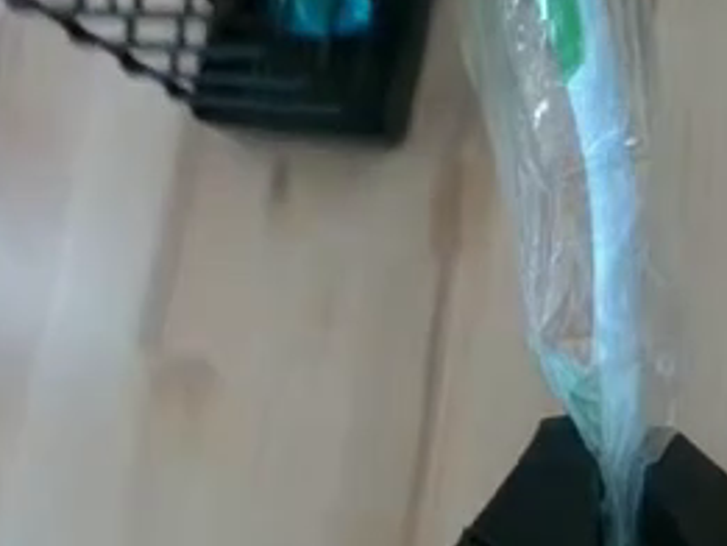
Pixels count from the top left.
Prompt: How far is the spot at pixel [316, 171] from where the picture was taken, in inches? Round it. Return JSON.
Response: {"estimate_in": 13}

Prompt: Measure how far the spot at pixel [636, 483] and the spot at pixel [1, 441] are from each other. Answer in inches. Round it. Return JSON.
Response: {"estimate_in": 13}

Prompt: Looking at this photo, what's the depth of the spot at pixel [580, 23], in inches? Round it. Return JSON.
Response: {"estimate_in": 5}

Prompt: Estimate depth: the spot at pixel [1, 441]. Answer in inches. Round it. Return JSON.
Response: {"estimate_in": 14}

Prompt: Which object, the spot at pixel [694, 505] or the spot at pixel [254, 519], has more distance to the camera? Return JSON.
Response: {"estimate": "spot at pixel [254, 519]"}

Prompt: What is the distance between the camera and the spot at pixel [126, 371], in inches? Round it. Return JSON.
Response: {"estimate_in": 14}

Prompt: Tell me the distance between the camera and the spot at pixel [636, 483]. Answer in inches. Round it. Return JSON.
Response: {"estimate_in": 3}

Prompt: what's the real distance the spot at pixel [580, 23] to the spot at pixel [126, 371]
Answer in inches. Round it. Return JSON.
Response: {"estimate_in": 11}

